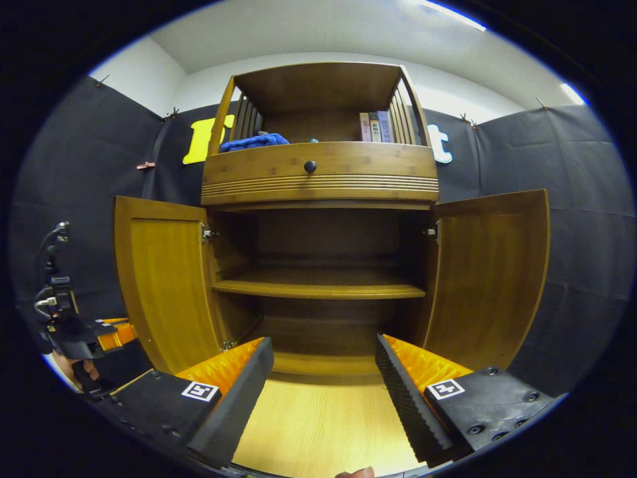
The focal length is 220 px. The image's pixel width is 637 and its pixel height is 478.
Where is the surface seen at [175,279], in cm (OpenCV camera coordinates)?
(-27.0, 8.5, 32.9)

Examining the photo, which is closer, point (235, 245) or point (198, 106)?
point (235, 245)

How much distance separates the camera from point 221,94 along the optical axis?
2.742 ft

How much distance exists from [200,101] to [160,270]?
115.7 cm

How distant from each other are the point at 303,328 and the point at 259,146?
746 millimetres

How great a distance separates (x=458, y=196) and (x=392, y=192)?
0.795 metres

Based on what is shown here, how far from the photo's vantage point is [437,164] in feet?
3.014

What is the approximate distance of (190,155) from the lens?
82.2cm

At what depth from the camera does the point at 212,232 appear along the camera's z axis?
478 millimetres

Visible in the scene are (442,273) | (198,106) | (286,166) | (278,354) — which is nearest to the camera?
(442,273)

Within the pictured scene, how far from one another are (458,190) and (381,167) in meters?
0.805

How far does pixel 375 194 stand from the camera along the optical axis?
418 millimetres

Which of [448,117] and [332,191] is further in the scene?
[448,117]

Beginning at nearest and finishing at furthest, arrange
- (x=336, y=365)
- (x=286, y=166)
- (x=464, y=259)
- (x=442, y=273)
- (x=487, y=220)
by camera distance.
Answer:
1. (x=487, y=220)
2. (x=464, y=259)
3. (x=442, y=273)
4. (x=286, y=166)
5. (x=336, y=365)

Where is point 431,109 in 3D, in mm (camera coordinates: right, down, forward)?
(669, -883, 913)

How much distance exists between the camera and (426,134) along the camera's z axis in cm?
41.4

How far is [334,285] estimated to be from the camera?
0.531 metres

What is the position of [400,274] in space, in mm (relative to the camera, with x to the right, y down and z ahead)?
(265, 129, 641)

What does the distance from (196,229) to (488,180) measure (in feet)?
4.456

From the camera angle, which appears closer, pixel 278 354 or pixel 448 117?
pixel 278 354

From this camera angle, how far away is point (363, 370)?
19.65 inches

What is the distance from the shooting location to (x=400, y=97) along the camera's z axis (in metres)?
0.525

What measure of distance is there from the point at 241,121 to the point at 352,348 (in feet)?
3.222
